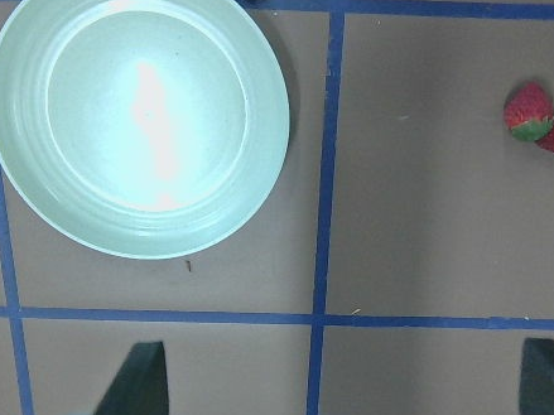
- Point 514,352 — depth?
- Roughly 47.6 cm
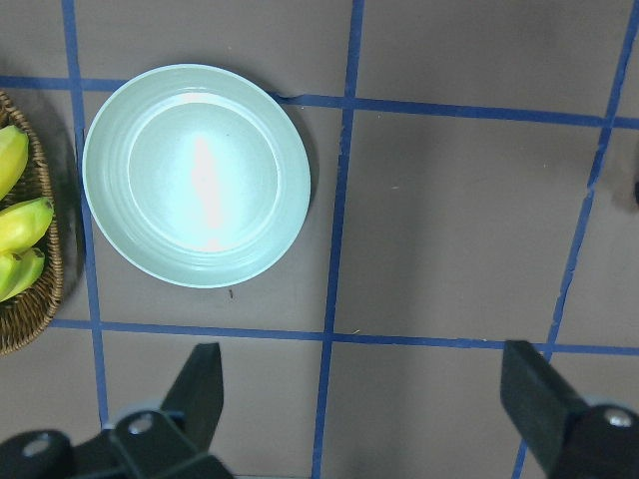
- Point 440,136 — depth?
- Roughly 42.5 cm
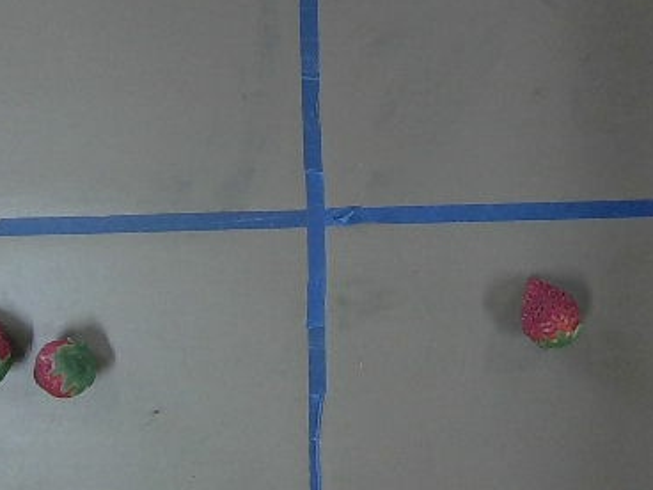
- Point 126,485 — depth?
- Roughly 47.7 cm
